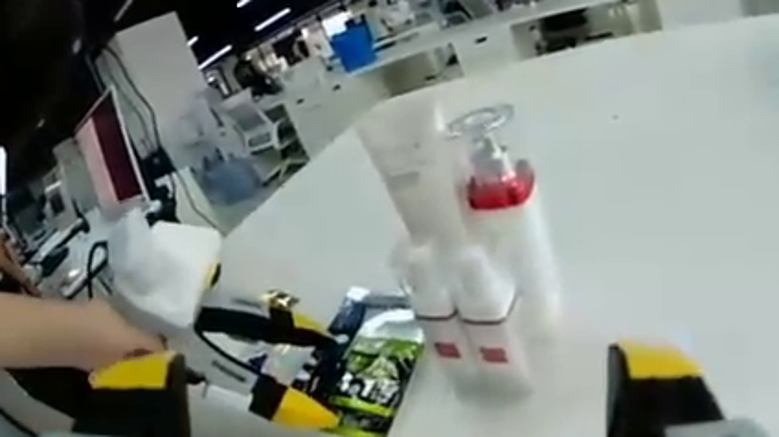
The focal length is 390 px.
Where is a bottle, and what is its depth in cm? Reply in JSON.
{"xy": [502, 195], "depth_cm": 20.9}
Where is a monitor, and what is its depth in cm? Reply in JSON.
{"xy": [101, 138], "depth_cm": 63.0}
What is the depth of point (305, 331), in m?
0.30
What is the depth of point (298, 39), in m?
4.83
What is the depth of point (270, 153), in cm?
354.5
